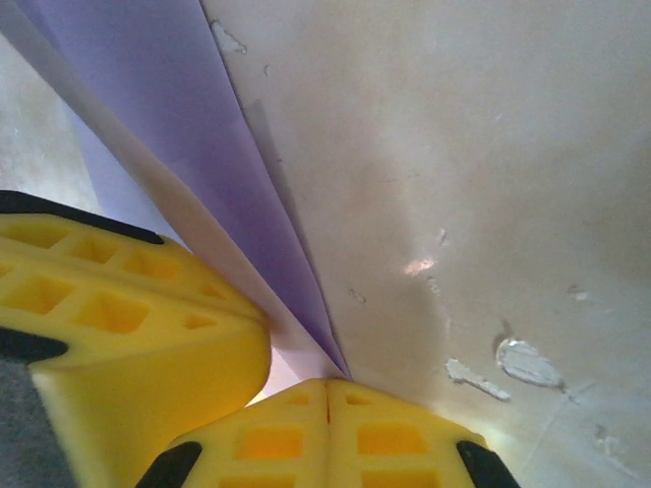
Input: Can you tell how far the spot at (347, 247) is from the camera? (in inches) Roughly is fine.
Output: 3 inches
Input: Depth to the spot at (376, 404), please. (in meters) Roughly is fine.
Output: 0.08 meters
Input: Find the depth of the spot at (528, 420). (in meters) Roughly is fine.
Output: 0.06 meters
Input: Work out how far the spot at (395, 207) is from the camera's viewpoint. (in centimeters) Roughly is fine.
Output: 7 centimeters
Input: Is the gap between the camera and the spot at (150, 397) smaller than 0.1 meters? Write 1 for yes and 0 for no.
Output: 1
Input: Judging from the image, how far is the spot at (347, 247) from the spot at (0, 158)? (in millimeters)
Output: 268 millimeters
